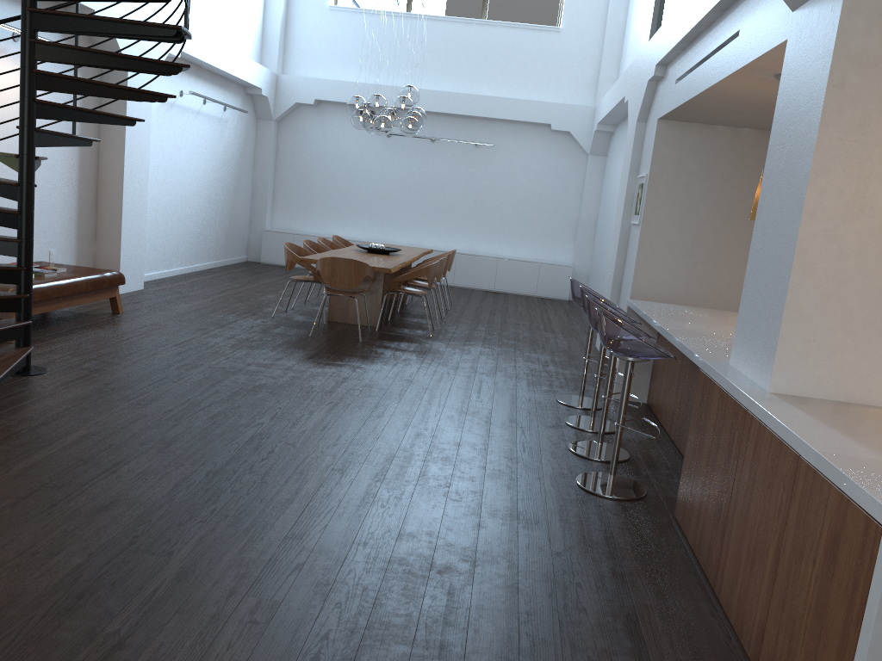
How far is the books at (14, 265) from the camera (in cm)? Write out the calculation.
Endpoints: (2, 265), (40, 265)
True size ≈ 34.9 cm
Apparent size = 40 − 2 = 38 px
Focal length ≈ 760 px
Distance = focal length × true size / apparent size = 760 × 34.9 / 38 = 698.0 cm
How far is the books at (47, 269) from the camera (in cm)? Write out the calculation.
Endpoints: (32, 269), (66, 270)
True size ≈ 31.5 cm
Apparent size = √((66 − 32)² + (270 − 269)²) = 34 px
Distance = focal length × true size / apparent size = 760 × 31.5 / 34 = 704.1 cm
